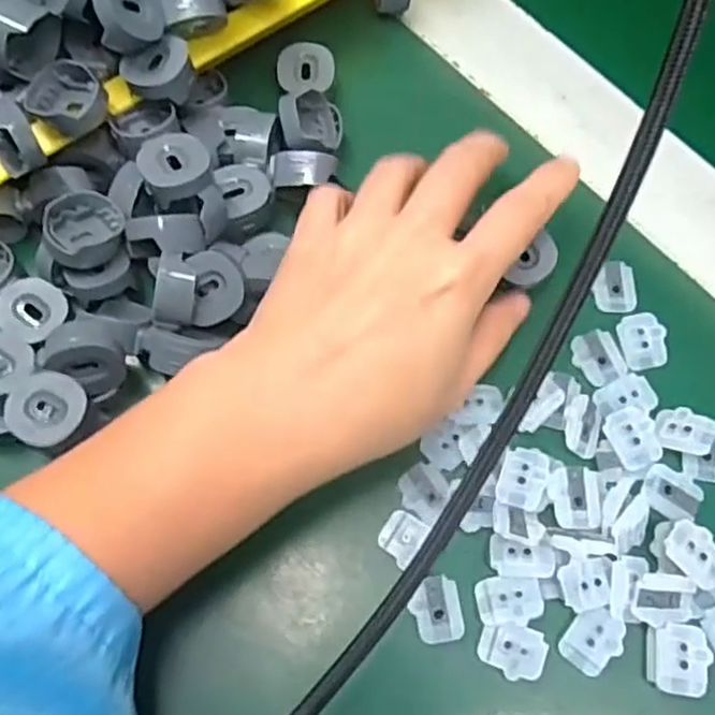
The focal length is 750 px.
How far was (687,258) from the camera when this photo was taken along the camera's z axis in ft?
1.020

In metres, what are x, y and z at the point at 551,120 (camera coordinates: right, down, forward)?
(0.087, -0.106, 0.337)

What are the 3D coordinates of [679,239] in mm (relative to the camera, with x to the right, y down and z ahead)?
(134, -49, 313)

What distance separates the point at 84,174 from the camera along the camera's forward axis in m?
0.299

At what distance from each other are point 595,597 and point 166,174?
21.0cm

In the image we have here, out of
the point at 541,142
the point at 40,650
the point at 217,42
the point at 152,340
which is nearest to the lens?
the point at 40,650

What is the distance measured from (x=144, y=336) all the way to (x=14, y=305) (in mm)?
55

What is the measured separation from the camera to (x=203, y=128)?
30.5 centimetres

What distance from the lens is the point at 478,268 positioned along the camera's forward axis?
0.819 feet

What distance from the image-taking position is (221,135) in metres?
0.305

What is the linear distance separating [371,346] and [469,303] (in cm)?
4.0

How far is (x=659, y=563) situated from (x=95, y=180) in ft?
0.845

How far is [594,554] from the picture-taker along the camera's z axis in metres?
0.253

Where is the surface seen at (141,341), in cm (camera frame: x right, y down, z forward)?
(-7.9, -0.6, 27.4)

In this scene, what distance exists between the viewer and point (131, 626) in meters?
0.211

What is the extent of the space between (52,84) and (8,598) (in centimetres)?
19.3

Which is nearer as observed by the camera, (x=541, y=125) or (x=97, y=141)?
(x=97, y=141)

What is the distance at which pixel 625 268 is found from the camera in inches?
11.91

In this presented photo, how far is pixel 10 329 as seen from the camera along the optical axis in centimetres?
28.2

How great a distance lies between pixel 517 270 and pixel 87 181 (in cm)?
17.3

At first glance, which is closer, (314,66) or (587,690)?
(587,690)

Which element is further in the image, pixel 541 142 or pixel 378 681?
pixel 541 142

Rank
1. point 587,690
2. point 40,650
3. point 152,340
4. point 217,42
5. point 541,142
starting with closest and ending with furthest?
point 40,650 → point 587,690 → point 152,340 → point 217,42 → point 541,142
